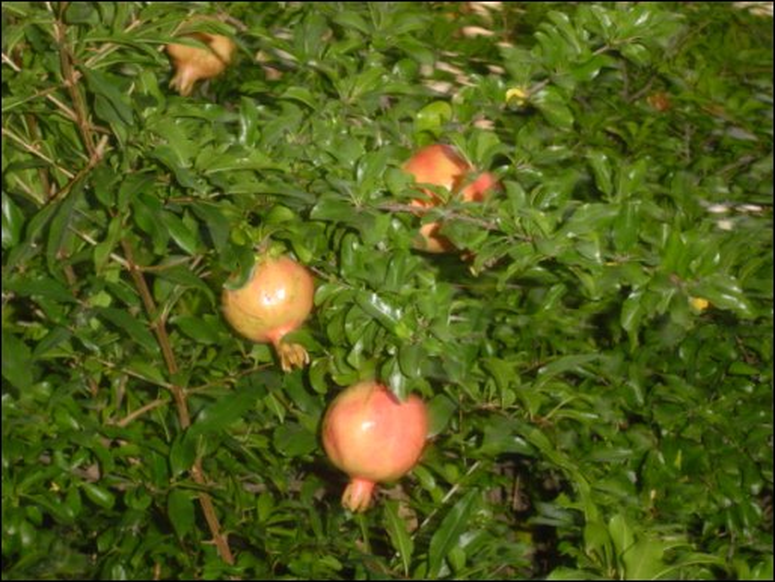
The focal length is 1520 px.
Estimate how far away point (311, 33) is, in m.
1.201
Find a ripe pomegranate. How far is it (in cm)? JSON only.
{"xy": [373, 438], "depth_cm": 111.8}
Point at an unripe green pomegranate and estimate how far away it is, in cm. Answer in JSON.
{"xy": [273, 306], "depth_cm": 109.8}
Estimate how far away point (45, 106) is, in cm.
109.7
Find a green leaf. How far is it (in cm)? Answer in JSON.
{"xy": [451, 531], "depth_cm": 114.3}
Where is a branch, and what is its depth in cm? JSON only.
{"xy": [178, 398], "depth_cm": 119.7}
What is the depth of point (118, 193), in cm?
102.4
